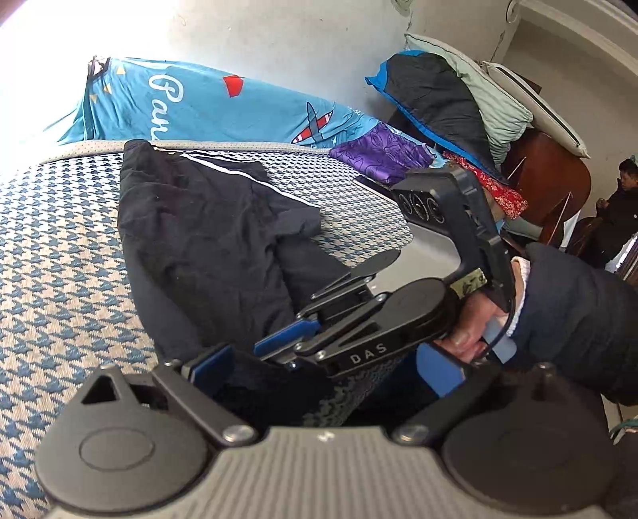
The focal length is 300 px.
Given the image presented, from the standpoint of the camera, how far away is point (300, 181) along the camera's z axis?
60.1 centimetres

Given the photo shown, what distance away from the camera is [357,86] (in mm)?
950

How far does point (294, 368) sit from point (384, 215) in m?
0.510

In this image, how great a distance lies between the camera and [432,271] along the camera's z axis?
7.41 inches

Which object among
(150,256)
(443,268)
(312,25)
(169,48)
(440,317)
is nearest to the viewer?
(440,317)

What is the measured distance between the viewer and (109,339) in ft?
0.615

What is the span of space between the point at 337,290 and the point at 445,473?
0.199 metres

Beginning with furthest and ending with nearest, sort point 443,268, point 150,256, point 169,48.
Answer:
point 169,48 → point 150,256 → point 443,268

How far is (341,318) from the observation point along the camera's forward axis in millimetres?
234

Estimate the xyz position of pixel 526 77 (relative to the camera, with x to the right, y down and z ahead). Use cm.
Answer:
(193.0, -190.3, 188.1)

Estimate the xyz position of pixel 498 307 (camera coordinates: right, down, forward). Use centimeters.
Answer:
(12.7, 2.3, 19.3)

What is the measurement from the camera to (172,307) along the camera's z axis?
234 millimetres

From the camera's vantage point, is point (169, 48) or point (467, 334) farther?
point (169, 48)

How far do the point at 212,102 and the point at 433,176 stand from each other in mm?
580

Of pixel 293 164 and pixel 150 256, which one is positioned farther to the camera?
pixel 293 164

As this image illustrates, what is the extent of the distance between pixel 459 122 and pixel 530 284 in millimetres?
816

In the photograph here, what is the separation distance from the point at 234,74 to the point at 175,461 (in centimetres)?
76.4

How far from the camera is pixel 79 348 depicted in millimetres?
166

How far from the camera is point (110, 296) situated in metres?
0.219

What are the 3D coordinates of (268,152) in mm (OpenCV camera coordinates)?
(-144, -306, 688)

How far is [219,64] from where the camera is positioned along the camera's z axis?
552 mm

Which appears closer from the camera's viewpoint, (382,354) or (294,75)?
(382,354)

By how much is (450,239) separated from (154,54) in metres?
0.670
